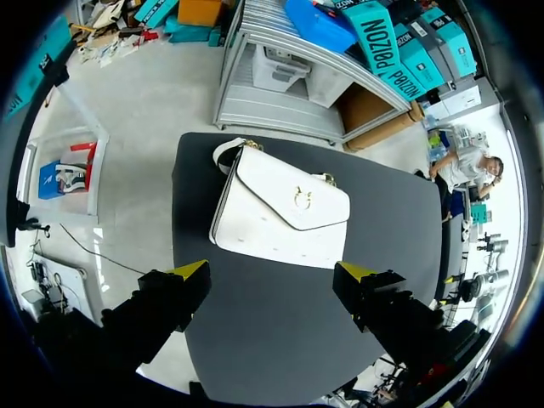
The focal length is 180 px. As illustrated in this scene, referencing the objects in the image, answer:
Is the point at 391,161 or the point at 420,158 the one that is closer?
the point at 391,161

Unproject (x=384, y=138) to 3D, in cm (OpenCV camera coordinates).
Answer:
(83.1, -47.2, 107.7)

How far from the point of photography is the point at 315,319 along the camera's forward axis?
29.5 cm

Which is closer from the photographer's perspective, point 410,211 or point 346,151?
point 410,211

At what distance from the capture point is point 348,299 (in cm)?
8.2

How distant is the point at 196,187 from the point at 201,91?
45.78 inches

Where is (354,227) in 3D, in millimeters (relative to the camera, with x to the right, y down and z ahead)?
(179, 54, 356)

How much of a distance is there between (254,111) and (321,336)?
3.746 ft

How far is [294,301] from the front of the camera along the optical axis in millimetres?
283

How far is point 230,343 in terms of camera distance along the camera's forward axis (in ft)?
0.75

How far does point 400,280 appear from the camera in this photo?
0.209 feet

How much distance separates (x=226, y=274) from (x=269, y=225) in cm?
10.7

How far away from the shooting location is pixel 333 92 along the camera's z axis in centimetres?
106.6

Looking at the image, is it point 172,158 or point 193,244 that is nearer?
point 193,244

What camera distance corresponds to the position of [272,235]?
21.5 centimetres

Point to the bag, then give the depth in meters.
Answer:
[280, 217], 0.222 meters

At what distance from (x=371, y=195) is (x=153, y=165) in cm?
108.4

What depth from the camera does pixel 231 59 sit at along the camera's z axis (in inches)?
19.87
